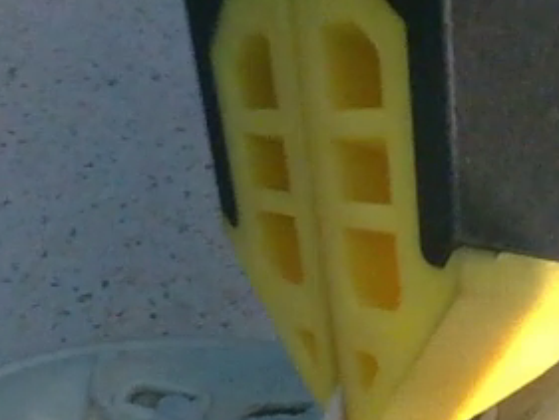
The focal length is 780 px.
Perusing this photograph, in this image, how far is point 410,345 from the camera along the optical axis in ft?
0.292

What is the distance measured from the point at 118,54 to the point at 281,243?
0.242m

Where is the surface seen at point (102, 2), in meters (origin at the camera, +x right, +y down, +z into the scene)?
(-0.076, -0.089, 0.358)

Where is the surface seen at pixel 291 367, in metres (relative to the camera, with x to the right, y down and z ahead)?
(0.003, 0.034, 0.168)

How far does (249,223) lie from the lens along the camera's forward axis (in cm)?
11.4

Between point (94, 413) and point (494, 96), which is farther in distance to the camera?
point (94, 413)

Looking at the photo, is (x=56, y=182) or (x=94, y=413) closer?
(x=94, y=413)

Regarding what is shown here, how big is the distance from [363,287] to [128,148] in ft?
0.715

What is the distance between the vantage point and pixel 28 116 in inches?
12.57

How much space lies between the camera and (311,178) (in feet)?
0.326

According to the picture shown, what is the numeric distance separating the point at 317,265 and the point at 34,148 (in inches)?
9.00

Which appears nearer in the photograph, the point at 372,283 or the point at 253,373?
the point at 372,283

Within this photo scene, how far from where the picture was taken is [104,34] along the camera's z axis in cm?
34.4

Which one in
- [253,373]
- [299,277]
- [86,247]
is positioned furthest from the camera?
[86,247]

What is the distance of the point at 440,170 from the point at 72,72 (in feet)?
0.906

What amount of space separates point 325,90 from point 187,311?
16.9cm

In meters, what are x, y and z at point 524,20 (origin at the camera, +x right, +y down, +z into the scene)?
(0.025, -0.019, 0.080)

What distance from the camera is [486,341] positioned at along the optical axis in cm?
9.0

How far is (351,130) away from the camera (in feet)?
0.297

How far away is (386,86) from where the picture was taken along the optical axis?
0.276ft

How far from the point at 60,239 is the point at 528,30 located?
22.4 cm

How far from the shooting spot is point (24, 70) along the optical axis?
13.28 inches

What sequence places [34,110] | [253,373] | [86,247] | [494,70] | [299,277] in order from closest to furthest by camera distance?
1. [494,70]
2. [299,277]
3. [253,373]
4. [86,247]
5. [34,110]
